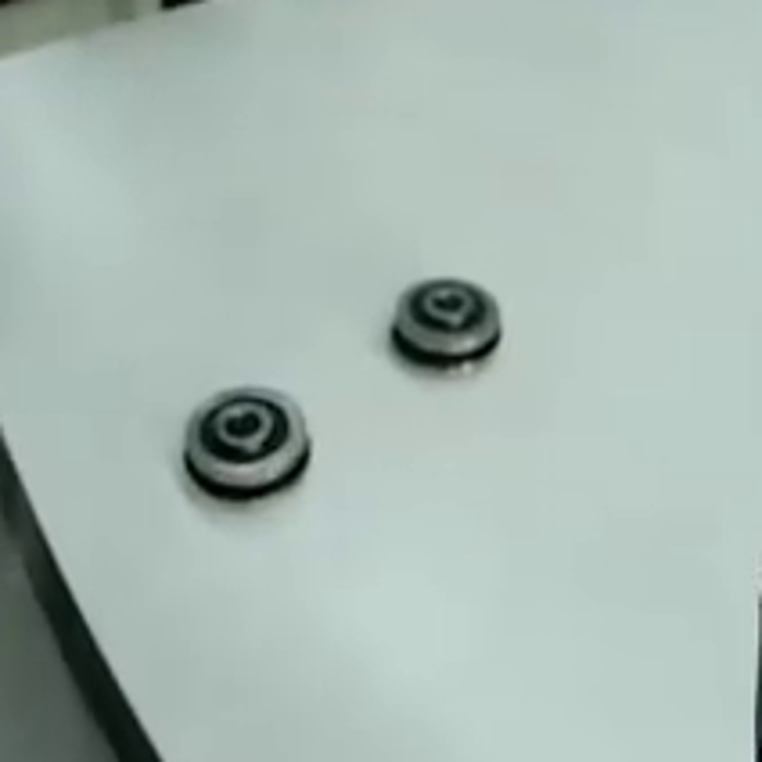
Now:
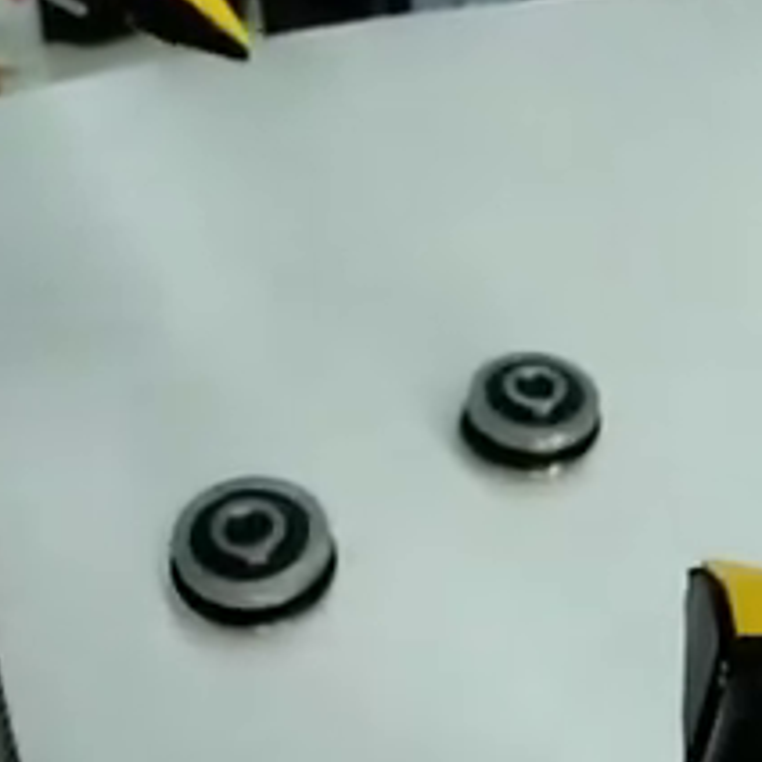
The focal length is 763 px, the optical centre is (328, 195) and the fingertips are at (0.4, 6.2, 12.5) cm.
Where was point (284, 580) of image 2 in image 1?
[272, 463]
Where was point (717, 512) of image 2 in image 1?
[627, 419]
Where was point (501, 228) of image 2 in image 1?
[410, 174]
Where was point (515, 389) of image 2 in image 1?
[433, 307]
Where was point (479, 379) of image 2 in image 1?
[404, 300]
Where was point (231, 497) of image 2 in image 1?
[229, 403]
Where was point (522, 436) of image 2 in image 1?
[441, 342]
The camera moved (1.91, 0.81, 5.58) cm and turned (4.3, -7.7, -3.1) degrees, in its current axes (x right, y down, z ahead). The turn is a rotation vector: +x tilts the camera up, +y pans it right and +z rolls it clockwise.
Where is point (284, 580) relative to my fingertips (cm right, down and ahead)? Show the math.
Same point in image 1: (272, 463)
Lens distortion: noticeable, but triangulation still works here
With the camera's turn undone = (272, 463) rotated by (-4.3, 7.7, 3.1) degrees = (358, 528)
Disparity in x = 358 - 284 = 74 px
Pixels from centre = 358 - 328 = 30 px
Depth = (focal length * move right - pixels from centre * move ahead) / disparity = (763 * 1.91 - 30 * 5.58) / 74 = (1457.33 - 167.4) / 74 = 1289.93 / 74 = 17.4 cm
Right of the camera ≈ -1.1 cm
Down from the camera ≈ 9.7 cm
From the fingertips = (right, down, depth) - fingertips = (-1.1, 9.7, 17.4) - (0.4, 6.2, 12.5) = (-1.5, 3.5, 4.9) cm
Would closing now pinch that exact spot? no
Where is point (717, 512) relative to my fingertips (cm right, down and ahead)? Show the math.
Same point in image 1: (627, 419)
Lens distortion: too large to triangulate
Depth by eye ≈ 19.1 cm
Right of the camera ≈ 11.5 cm
Down from the camera ≈ 9.4 cm
From the fingertips = (right, down, depth) - fingertips = (11.5, 9.4, 19.1) - (0.4, 6.2, 12.5) = (11.1, 3.2, 6.6) cm
Would closing now pinch that exact spot? no
